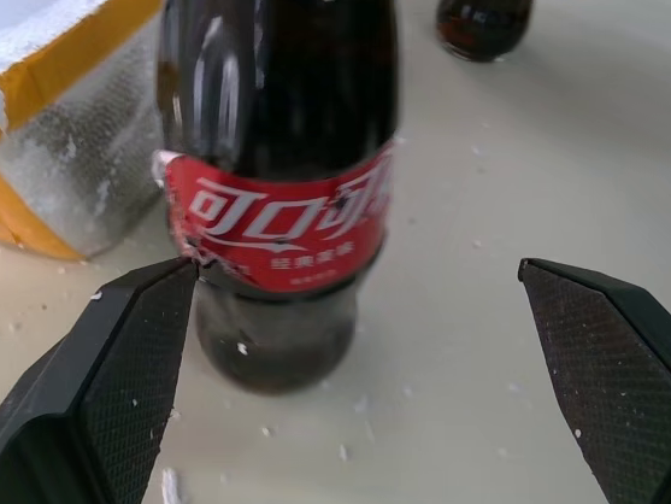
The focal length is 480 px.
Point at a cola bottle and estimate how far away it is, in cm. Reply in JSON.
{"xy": [277, 93], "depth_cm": 8.3}
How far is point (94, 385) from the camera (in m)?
0.060
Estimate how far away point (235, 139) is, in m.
0.087
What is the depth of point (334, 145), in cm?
8.9
